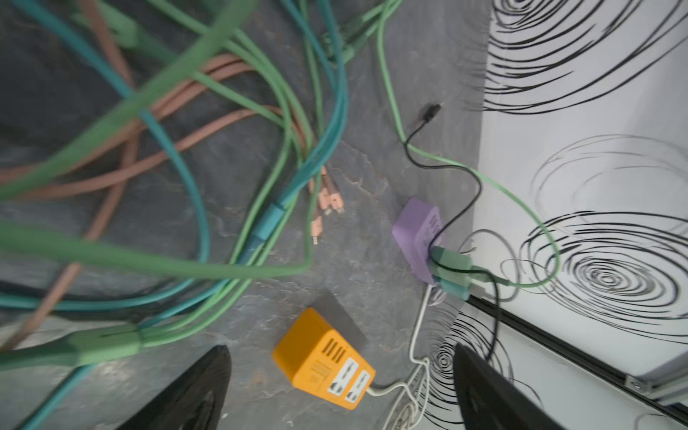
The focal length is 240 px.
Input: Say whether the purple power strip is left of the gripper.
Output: No.
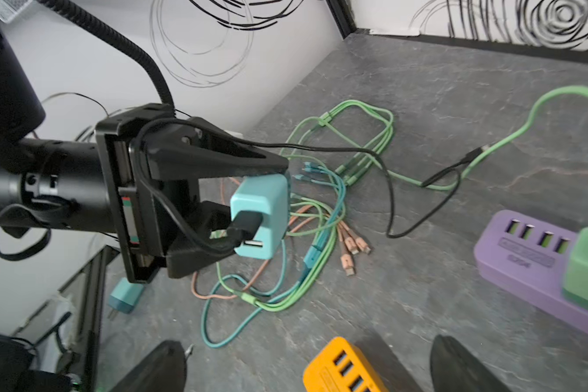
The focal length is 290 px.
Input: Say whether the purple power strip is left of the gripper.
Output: No.
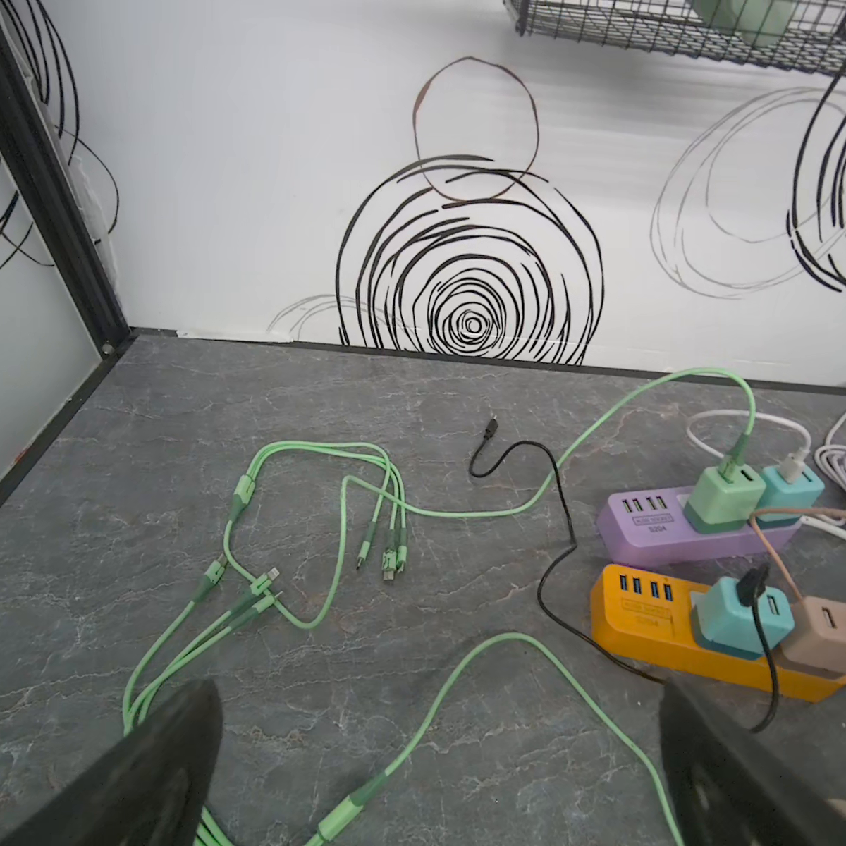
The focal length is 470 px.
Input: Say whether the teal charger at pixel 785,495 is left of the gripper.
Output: No.
